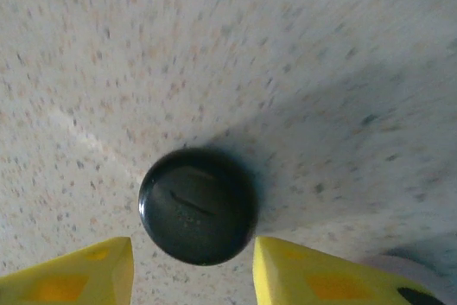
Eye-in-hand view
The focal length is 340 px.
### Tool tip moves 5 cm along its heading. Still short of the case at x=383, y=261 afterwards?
No

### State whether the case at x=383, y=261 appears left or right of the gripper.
Right

